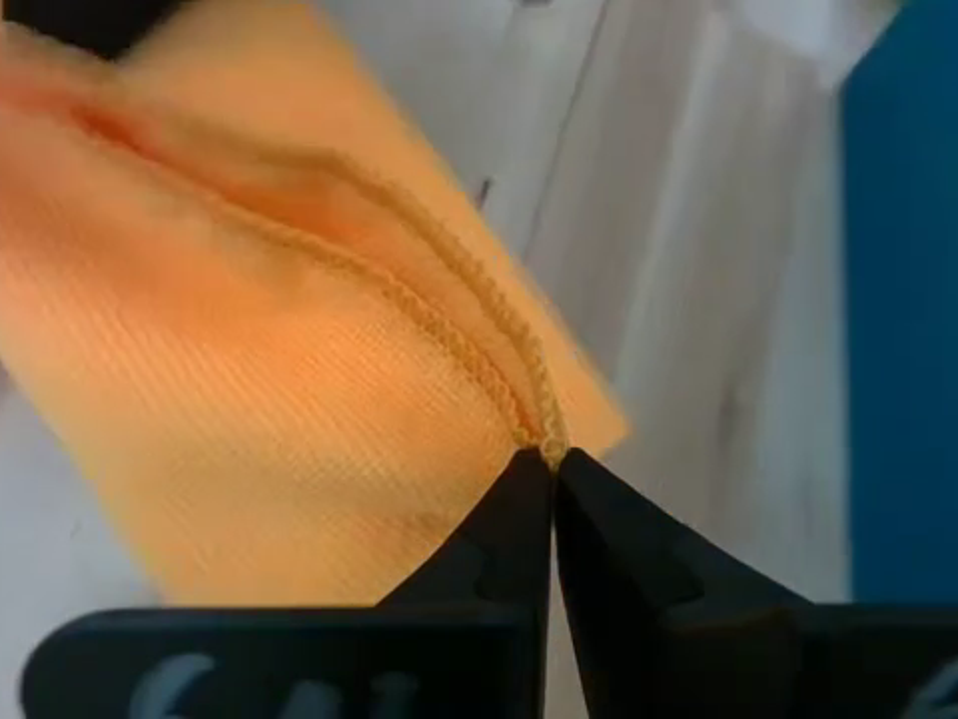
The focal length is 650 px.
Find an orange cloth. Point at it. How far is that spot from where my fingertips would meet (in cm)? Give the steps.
Where the fingertips would meet: at (546, 479), depth ≈ 11.0 cm
Orange cloth: at (208, 246), depth ≈ 13.5 cm
Forward = object depth - fingertip depth = 13.5 - 11.0 = 2.5 cm
Right of the fingertips ≈ -6.8 cm
Down from the fingertips ≈ -4.4 cm
Straight-line distance = √(forward² + right² + down²) = √(2.5² + (-6.8)² + (-4.4)²) = 8.5 cm
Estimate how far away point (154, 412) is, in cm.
12.6
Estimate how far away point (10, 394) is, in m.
0.138
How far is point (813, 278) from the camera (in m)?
0.199
